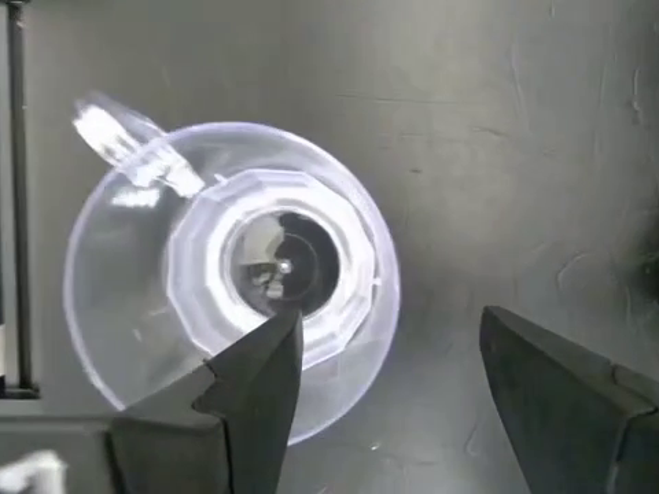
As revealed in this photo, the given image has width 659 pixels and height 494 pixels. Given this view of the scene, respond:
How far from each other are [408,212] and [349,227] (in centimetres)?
2.5

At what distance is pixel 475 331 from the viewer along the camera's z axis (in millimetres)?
176

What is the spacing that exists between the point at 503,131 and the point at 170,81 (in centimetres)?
13.4

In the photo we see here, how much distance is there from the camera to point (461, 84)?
172 mm

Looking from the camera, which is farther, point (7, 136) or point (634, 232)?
point (7, 136)

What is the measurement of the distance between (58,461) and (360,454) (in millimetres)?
164

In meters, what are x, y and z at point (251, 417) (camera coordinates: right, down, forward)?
(-0.012, 0.026, 0.069)

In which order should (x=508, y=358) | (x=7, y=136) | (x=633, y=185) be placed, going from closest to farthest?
(x=508, y=358), (x=633, y=185), (x=7, y=136)

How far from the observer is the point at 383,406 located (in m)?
0.18

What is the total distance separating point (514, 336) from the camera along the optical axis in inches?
3.39

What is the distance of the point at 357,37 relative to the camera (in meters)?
0.17

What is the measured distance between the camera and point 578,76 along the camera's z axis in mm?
168

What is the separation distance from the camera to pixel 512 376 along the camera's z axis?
0.09 m

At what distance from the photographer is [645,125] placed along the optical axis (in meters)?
0.17

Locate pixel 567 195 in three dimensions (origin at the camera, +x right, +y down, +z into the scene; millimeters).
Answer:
(93, -20, 170)

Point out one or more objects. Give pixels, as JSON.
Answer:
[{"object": "clear glass cup", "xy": [228, 281]}]

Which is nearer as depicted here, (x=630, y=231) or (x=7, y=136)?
(x=630, y=231)

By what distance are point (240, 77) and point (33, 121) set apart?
8.9 cm
